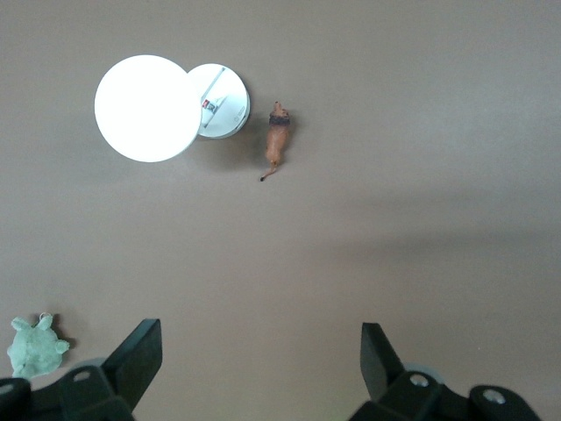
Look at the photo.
depth of the round disc located at column 145, row 107
[a] 37.6 cm [b] 78.9 cm [c] 54.5 cm [d] 114.3 cm
a
Estimate the distance between the camera and the green plush turtle located at column 35, row 346.
[a] 102.2 cm [b] 62.0 cm
b
camera to the spot at column 270, row 46 distance pls
[a] 98.2 cm [b] 57.3 cm
b
